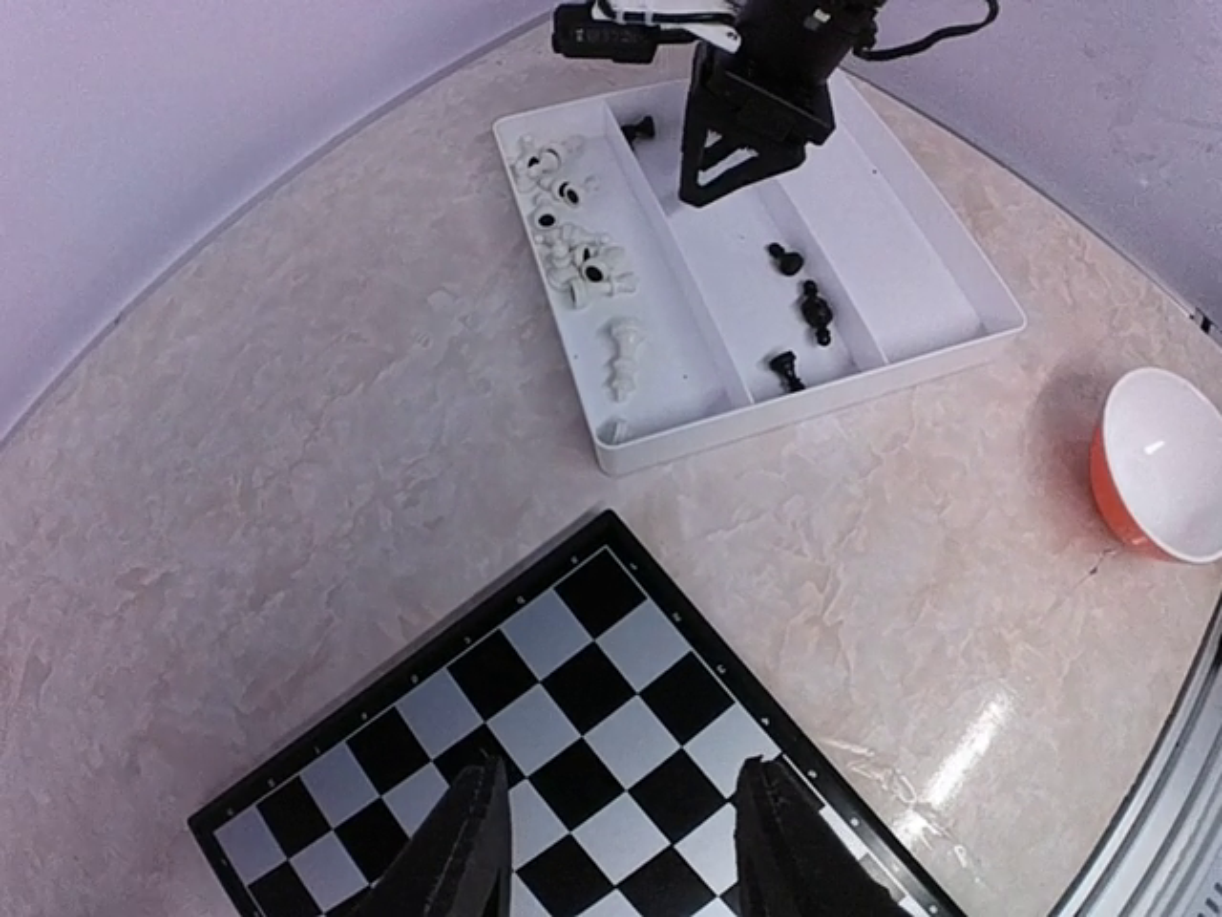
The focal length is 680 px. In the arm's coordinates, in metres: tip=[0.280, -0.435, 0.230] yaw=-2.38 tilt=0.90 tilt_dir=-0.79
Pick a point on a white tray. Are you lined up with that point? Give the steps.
White tray: at (913, 291)
Going straight down, the gripper lands at: (635, 770)
Offset right in the picture ≈ 0.185 m
Offset up in the picture ≈ 0.267 m
Picture right, in the arm's axes = (cos(yaw), sin(yaw)) = (cos(-2.38), sin(-2.38)) = (-0.724, -0.690)
Picture up, in the arm's axes = (-sin(yaw), cos(yaw)) = (0.690, -0.724)
Move = offset right × picture right + offset up × picture up = 0.185 × (-0.724, -0.690) + 0.267 × (0.690, -0.724) = (0.050, -0.321) m
New position = tip + move = (0.280, -0.435) + (0.050, -0.321) = (0.330, -0.756) m
Distance to move = √(0.050² + (-0.321)²) = 0.325 m
Lined up (within 0.02 m)? 0.325 ≥ 0.02, so no
